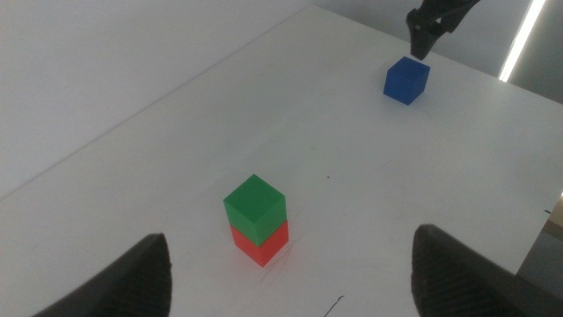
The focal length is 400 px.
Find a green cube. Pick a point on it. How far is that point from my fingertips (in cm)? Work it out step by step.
Where the fingertips would meet: pixel (294, 262), depth ≈ 11.9 cm
Green cube: pixel (255, 203), depth ≈ 44.5 cm
Ahead = object depth - fingertip depth = 44.5 - 11.9 = 32.6 cm
Right of the fingertips ≈ -3.3 cm
Down from the fingertips ≈ 2.0 cm
Total distance = sqrt(ahead^2 + right^2 + down^2) = sqrt(32.6^2 + (-3.3)^2 + 2.0^2) = 32.8 cm
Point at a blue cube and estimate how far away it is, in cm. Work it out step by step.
Location: (407, 74)
Edges: (387, 72), (424, 88)
Size in the image = sqrt((424 - 387)^2 + (88 - 72)^2) = 40 px
Actual size ≈ 7.2 cm
Depth = focal length * actual size / size in the image = 400 * 7.2 / 40 = 72.0 cm
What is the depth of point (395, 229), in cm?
53.8
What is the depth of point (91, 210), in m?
0.609
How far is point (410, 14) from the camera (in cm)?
51.3
